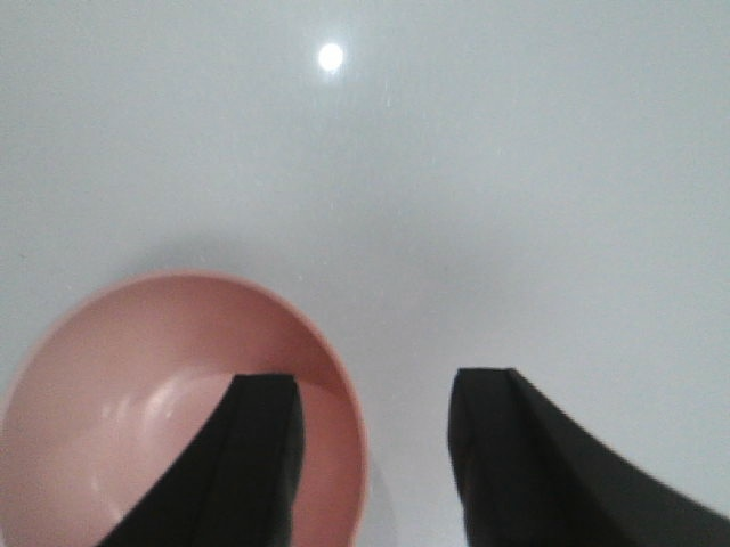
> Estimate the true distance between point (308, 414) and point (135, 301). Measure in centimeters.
Looks like 7.9 centimeters.
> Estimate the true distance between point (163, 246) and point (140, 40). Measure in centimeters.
Looks like 10.6 centimeters.
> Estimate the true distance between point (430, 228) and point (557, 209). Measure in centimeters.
Looks like 5.8 centimeters.
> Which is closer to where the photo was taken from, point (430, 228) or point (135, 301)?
Should be point (135, 301).
